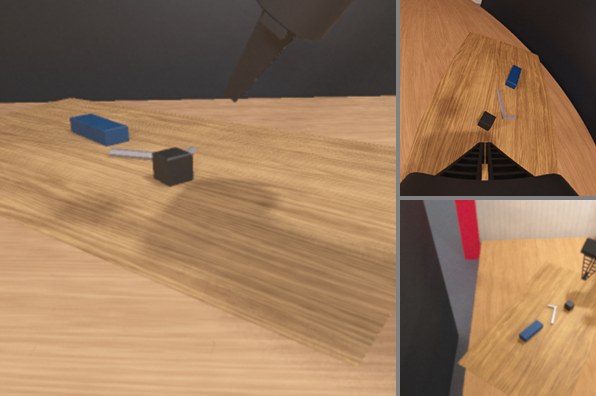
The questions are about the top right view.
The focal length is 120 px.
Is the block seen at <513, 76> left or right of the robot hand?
Right
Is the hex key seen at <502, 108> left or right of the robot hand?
Right
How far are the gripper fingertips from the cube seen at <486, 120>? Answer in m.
0.087 metres
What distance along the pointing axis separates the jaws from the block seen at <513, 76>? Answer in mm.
197 millimetres
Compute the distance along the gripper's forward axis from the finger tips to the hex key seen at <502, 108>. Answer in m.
0.134 metres
